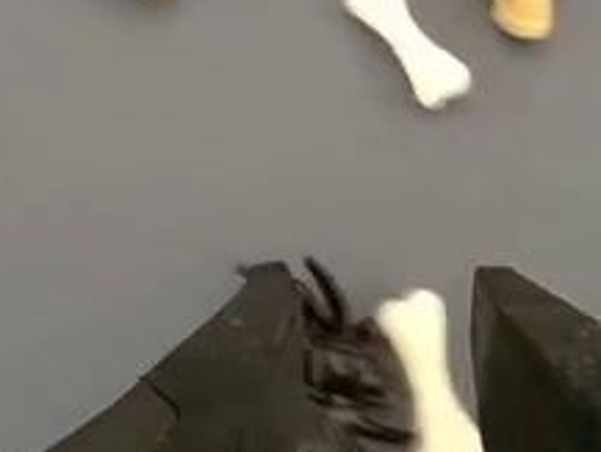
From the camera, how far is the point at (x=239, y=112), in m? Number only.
0.143

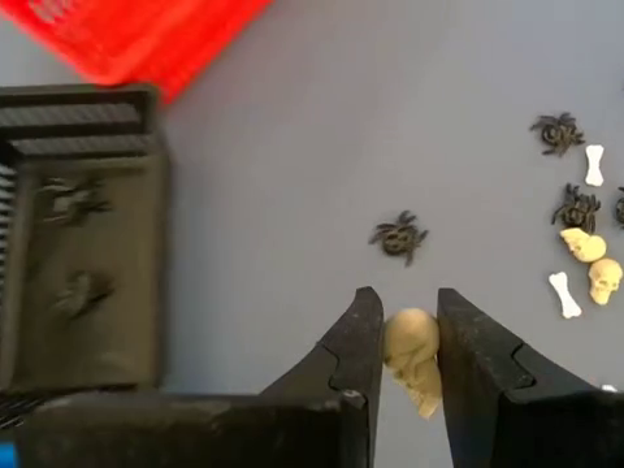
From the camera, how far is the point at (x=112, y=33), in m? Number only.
0.277

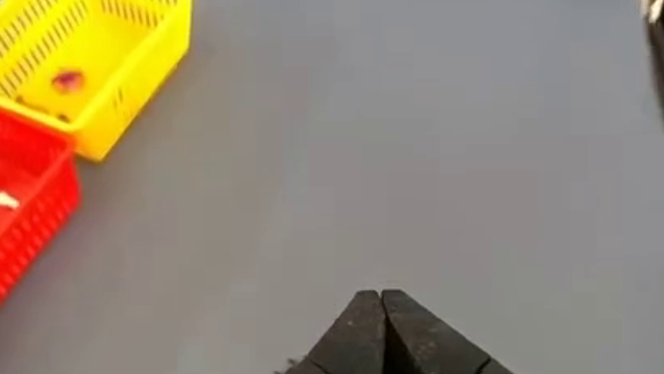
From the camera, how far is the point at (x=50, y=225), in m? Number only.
0.323

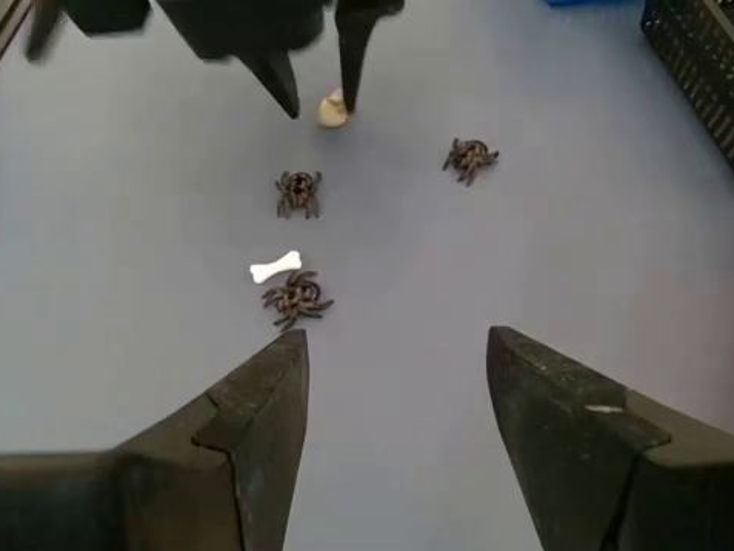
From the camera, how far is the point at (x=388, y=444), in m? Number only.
0.213

